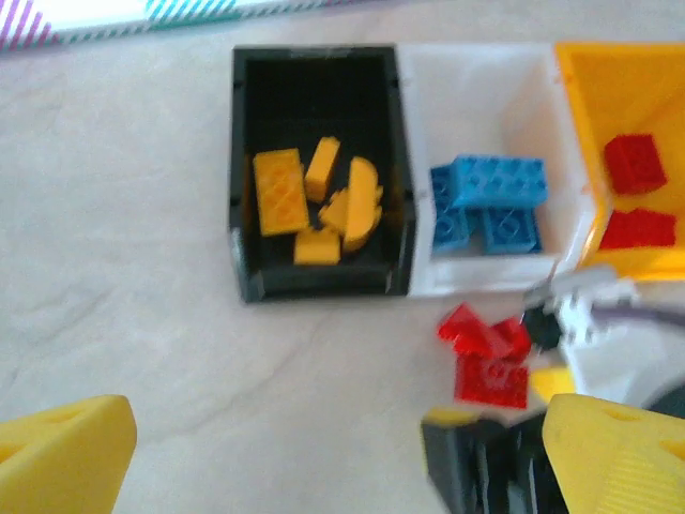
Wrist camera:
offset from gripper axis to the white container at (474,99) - 12.0 cm to the right; 3.8 cm up.
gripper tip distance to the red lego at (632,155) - 38.7 cm.
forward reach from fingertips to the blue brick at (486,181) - 21.5 cm.
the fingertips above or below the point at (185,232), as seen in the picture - Below.
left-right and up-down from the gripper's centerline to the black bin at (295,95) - 3.3 cm to the left; 4.2 cm up.
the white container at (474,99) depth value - 36.2 cm.
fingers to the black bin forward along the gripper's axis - 29.3 cm.
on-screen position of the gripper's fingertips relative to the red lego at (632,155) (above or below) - Below.
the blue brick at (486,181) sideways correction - 10.3 cm to the right.
